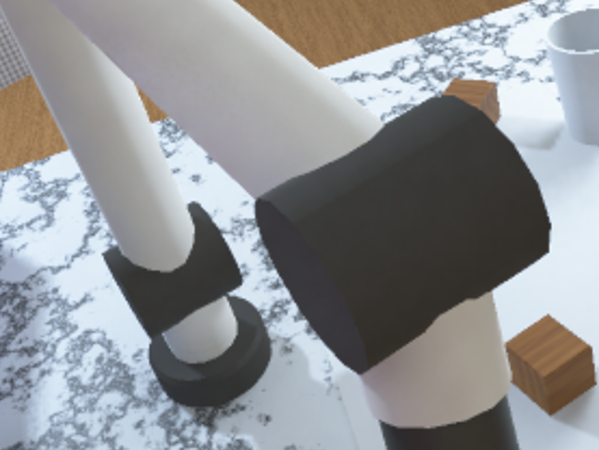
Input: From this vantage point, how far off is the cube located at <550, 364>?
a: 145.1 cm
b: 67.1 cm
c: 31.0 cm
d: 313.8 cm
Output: b
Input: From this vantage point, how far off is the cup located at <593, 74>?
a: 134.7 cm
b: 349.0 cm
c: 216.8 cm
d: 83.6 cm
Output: d
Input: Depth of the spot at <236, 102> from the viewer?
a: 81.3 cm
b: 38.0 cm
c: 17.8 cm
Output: b
